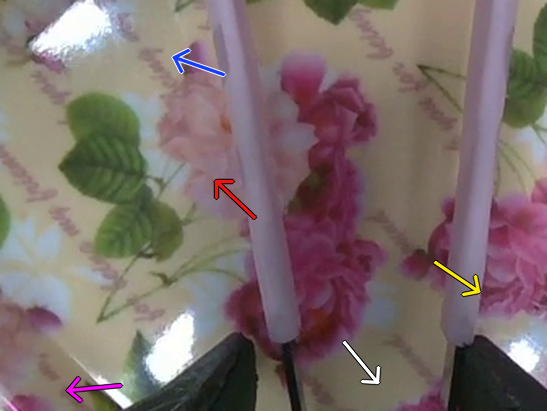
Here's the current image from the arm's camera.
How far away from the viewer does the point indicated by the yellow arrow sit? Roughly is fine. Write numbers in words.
Fourteen centimetres
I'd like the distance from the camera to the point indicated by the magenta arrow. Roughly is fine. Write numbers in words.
Fifteen centimetres
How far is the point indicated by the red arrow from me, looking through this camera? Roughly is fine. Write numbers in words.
Fifteen centimetres
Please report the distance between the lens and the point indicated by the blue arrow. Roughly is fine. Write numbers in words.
Fifteen centimetres
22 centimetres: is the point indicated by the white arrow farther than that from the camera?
No
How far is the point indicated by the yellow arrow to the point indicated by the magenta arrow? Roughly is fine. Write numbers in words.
Nine centimetres
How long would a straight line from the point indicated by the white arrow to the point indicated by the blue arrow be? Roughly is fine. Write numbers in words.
Eight centimetres
